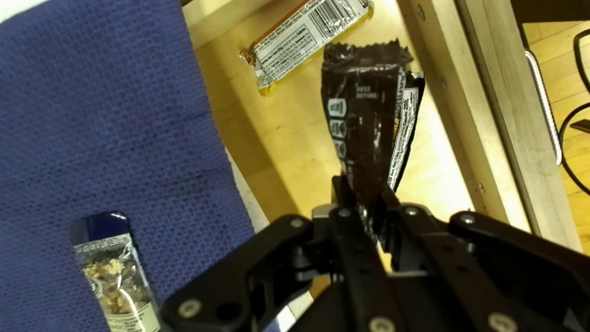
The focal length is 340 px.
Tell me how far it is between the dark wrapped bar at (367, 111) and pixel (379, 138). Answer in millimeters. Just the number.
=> 12
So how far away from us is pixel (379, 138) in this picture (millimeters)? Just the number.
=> 133
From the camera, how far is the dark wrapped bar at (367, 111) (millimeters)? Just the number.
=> 128
